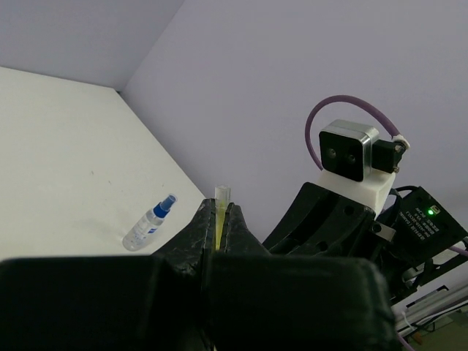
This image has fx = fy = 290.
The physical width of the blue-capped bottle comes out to 0.031 m.
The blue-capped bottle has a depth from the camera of 0.481 m.
